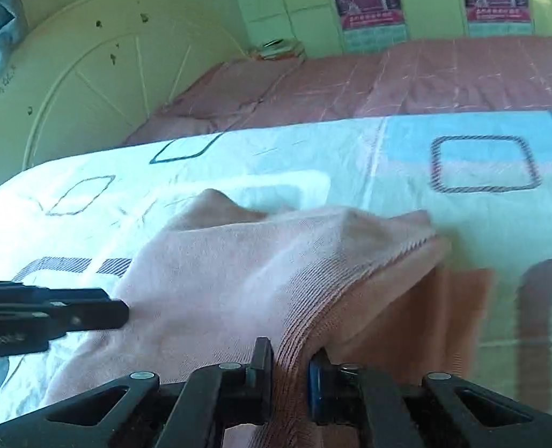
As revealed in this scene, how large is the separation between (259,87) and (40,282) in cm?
145.4

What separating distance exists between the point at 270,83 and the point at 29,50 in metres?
1.028

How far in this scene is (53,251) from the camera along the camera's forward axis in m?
0.468

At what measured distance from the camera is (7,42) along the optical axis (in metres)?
0.938

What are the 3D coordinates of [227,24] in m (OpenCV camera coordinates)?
(-0.296, -1.203, 2.195)

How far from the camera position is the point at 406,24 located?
2.024 m

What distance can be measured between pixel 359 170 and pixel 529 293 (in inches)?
8.59

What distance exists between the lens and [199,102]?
1637mm

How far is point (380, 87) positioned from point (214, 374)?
128.4 centimetres

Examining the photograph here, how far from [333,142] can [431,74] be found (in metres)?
0.946

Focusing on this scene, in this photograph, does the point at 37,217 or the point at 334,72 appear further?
the point at 334,72

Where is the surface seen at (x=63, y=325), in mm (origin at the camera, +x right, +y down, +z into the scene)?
(-107, 49, 175)

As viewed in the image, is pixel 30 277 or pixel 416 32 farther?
pixel 416 32

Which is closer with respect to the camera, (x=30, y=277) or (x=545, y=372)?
(x=545, y=372)

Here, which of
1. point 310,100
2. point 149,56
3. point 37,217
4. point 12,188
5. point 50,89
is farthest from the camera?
point 149,56

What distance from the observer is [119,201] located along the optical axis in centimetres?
52.2

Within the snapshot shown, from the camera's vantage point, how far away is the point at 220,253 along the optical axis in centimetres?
22.5

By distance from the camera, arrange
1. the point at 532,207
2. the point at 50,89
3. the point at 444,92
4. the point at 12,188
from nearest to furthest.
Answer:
the point at 532,207 < the point at 12,188 < the point at 444,92 < the point at 50,89

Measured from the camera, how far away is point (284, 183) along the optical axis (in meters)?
0.423

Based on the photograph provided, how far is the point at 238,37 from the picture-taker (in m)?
2.305

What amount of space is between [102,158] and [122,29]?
1.069 metres

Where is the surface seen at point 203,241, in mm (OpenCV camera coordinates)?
(-44, 10, 239)

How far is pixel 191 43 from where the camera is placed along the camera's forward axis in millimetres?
1865
